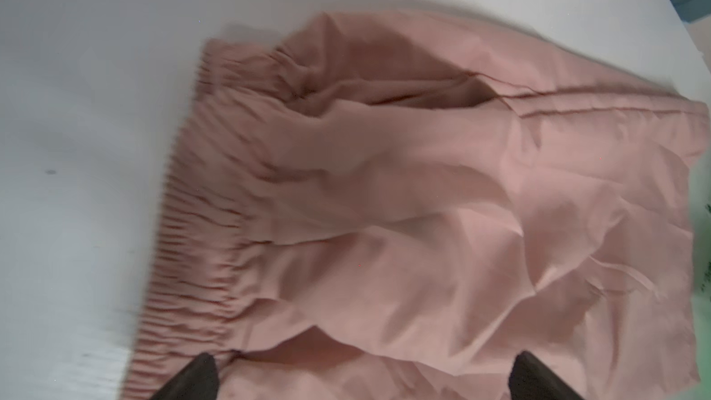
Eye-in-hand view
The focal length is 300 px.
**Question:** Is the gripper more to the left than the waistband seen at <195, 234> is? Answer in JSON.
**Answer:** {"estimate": false}

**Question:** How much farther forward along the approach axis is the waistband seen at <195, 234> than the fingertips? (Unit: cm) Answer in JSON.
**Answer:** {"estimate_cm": 6.4}

